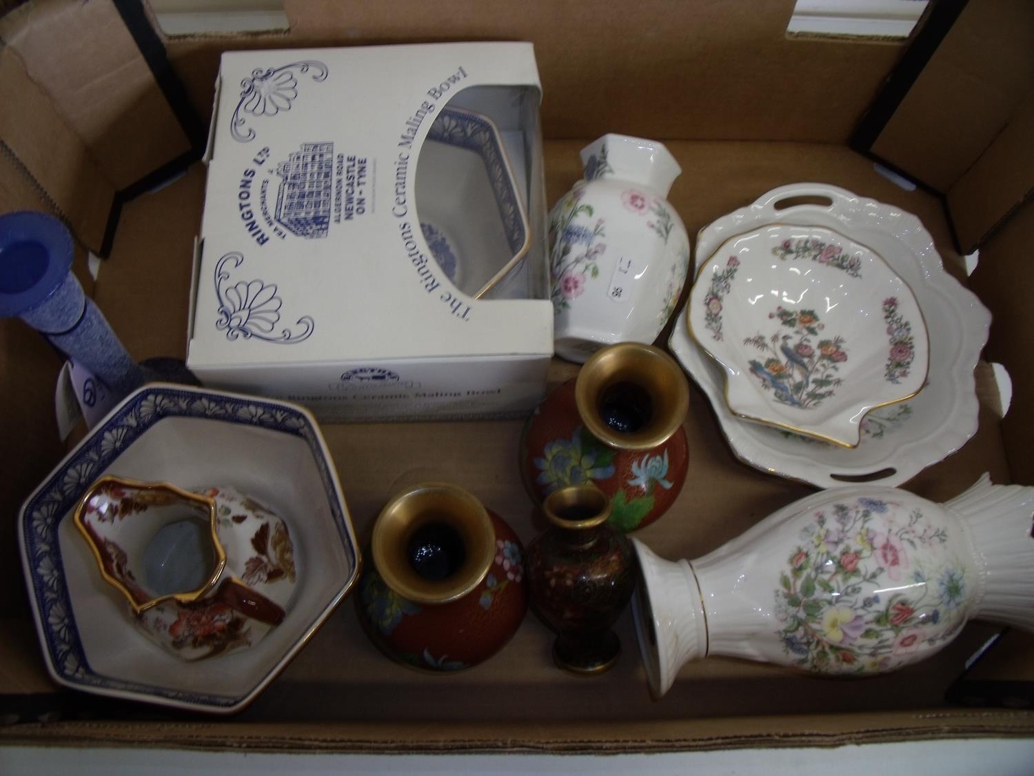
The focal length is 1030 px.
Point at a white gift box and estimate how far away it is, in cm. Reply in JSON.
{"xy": [376, 232], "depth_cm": 57.5}
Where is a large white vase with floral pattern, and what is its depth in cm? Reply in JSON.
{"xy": [615, 248], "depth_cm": 62.1}
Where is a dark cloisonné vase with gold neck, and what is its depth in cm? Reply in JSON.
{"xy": [581, 577], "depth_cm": 53.2}
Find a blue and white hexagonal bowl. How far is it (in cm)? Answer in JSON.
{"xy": [186, 461], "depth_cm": 61.3}
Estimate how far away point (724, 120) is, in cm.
74.3
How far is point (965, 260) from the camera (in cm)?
72.3
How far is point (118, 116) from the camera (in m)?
0.675
